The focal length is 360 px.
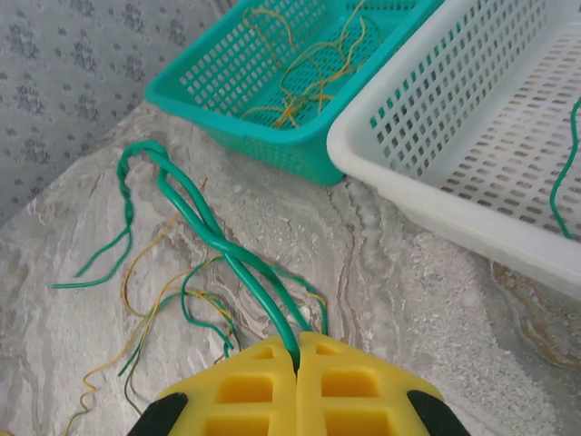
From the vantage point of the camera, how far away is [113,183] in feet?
1.68

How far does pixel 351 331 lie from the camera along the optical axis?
0.867 ft

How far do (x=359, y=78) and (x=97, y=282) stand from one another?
1.155ft

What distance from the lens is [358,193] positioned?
338 mm

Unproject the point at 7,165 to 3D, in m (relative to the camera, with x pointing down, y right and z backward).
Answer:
(-0.089, -0.479, -0.592)

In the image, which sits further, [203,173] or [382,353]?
[203,173]

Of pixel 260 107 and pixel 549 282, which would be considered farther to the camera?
pixel 260 107

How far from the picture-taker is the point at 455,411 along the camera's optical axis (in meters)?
0.21

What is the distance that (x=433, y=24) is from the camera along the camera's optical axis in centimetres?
26.7

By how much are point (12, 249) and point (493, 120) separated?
2.087 feet

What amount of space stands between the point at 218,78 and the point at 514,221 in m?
0.39

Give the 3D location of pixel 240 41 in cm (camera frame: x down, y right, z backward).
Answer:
(-22.7, -6.6, -45.2)

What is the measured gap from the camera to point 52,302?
410 millimetres

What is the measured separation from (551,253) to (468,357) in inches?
4.35

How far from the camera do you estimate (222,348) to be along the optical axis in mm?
295

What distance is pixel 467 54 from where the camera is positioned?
296 mm

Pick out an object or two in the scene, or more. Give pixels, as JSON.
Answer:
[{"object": "twisted green cable", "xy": [201, 218]}]

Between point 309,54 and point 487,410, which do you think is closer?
point 487,410
